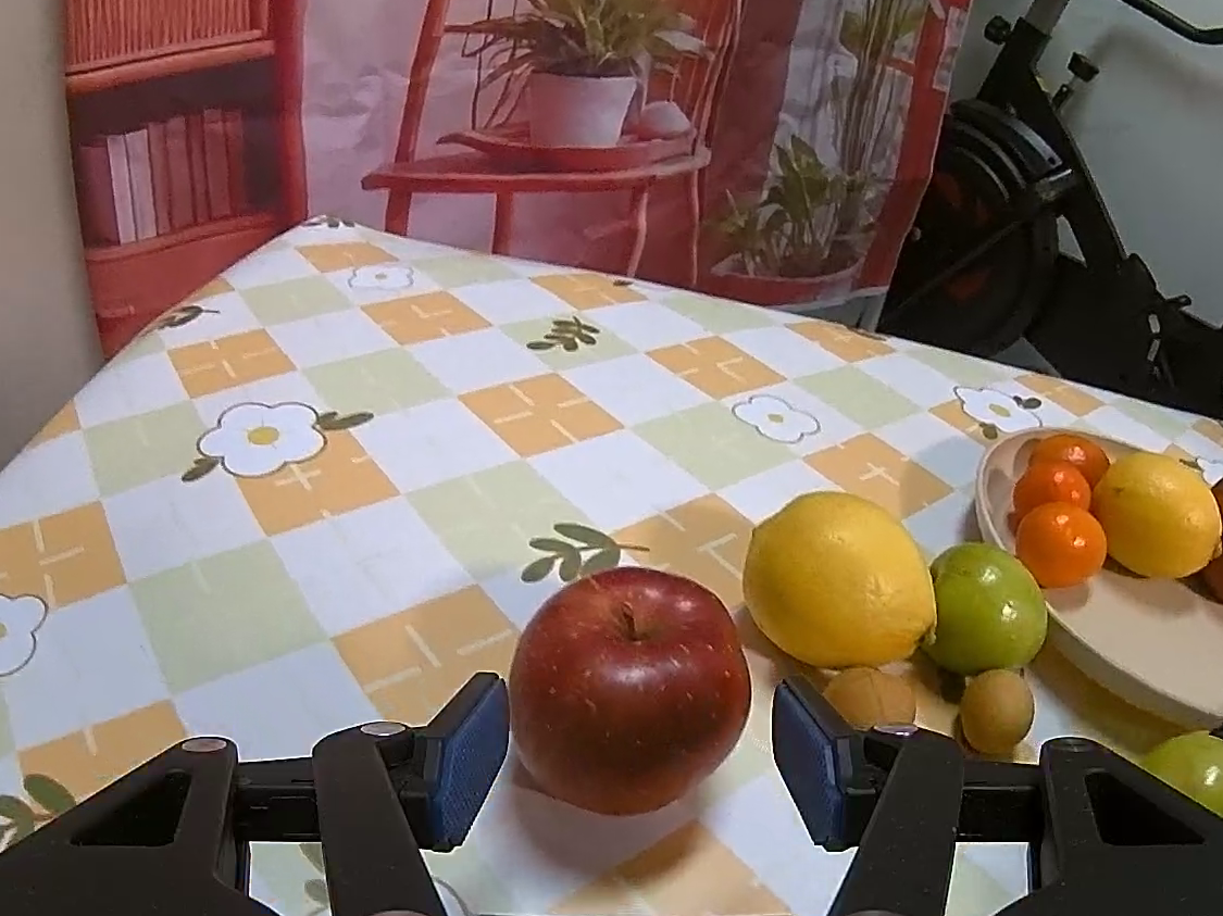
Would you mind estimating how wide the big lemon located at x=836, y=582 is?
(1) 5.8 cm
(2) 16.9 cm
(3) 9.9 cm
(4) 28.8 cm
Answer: 1
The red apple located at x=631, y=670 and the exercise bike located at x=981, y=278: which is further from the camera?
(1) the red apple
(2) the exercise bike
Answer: 2
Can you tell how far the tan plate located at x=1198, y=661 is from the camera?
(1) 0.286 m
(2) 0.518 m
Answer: 1
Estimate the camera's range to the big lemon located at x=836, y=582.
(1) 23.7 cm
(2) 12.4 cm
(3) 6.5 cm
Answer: 1
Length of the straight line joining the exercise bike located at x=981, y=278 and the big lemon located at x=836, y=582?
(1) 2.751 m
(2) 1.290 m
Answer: 2
